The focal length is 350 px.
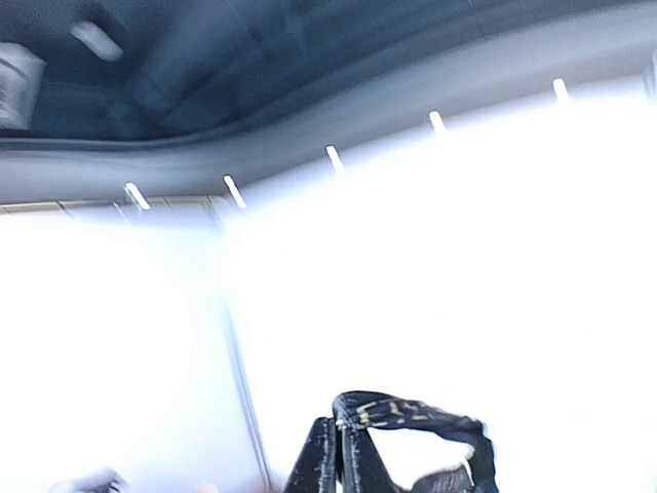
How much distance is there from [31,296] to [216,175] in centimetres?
58.2

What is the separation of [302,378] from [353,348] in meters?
0.217

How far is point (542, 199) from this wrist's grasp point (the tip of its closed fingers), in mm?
636

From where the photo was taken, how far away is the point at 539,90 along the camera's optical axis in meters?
0.535

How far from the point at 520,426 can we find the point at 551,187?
1.610 ft

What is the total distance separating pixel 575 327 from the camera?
53.4 centimetres

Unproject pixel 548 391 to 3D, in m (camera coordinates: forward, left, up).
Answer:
(0.561, -0.429, -0.294)

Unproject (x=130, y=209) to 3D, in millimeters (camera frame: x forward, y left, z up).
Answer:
(881, 582, 102)

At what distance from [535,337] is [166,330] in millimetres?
954

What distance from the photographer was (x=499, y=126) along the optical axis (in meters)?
0.606

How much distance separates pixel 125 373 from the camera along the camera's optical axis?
0.798 m

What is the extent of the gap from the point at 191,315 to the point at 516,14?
1128 mm

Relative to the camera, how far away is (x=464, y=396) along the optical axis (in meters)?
0.670

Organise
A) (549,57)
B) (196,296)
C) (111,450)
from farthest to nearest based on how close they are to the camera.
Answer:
(196,296) → (111,450) → (549,57)

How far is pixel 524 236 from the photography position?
59.8cm

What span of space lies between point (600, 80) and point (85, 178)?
1.089 m

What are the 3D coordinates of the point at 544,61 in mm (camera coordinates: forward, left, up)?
(486, -379, 329)

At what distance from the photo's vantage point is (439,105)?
0.631 meters

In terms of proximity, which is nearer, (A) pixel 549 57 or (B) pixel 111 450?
(A) pixel 549 57

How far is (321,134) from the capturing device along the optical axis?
2.497 feet

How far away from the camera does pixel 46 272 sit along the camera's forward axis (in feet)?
2.186

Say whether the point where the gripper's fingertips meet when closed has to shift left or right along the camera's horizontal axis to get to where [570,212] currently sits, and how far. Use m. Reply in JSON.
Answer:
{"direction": "right", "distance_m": 0.433}

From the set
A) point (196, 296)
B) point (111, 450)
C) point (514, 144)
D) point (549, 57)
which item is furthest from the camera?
point (196, 296)

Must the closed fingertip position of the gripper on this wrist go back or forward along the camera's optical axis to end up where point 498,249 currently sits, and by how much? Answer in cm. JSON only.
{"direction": "forward", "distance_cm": 53.7}

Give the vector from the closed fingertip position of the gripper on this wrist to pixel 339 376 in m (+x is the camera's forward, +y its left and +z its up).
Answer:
(0.780, -0.013, -0.292)

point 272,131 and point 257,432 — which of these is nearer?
point 272,131

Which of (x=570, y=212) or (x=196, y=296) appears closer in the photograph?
(x=570, y=212)
